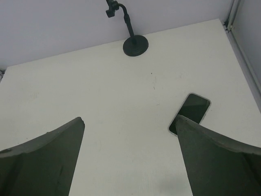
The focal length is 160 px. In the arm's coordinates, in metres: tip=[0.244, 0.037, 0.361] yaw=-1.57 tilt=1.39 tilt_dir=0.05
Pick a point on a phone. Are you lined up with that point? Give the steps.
Phone: pixel (191, 111)
Spot straight below the gripper: (162, 163)
Gap right in the picture ≈ 0.101 m
Gap up in the picture ≈ 0.143 m
Picture right, in the arm's axes = (cos(yaw), sin(yaw)) = (cos(-1.57), sin(-1.57)) = (0.001, -1.000)
Picture up, in the arm's axes = (-sin(yaw), cos(yaw)) = (1.000, 0.001)
Move = gap right × picture right + gap up × picture up = 0.101 × (0.001, -1.000) + 0.143 × (1.000, 0.001) = (0.143, -0.101) m
Target = tip + move = (0.244, 0.037) + (0.143, -0.101) = (0.387, -0.064) m
Distance to move = √(0.143² + (-0.101)²) = 0.175 m
Lined up (within 0.02 m)? 0.175 ≥ 0.02, so no
